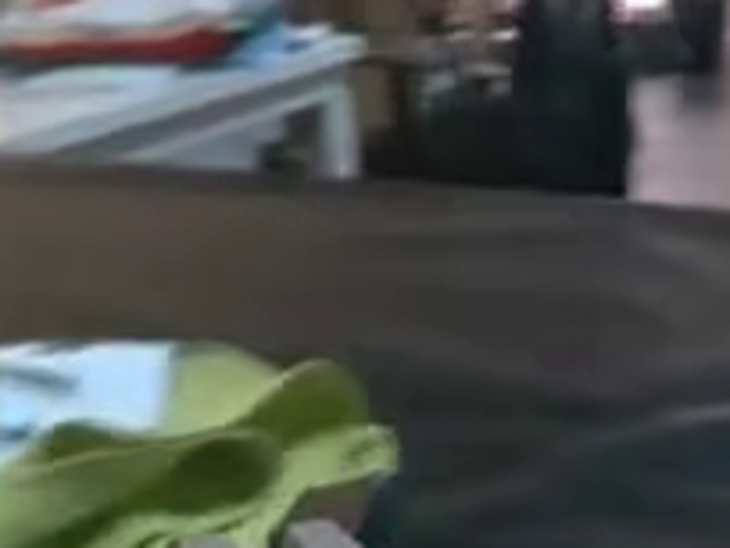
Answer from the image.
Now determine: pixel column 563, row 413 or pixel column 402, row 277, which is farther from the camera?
Pixel column 402, row 277.

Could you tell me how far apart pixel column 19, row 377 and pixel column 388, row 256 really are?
19.5 centimeters.

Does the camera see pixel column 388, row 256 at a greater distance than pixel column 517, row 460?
Yes.

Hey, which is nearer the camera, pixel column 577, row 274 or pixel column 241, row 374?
Pixel column 241, row 374.

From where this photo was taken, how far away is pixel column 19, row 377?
44.4 centimeters.

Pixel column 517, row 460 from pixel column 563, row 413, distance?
3.8 centimeters.

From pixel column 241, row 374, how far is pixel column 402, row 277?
12.5 centimeters.

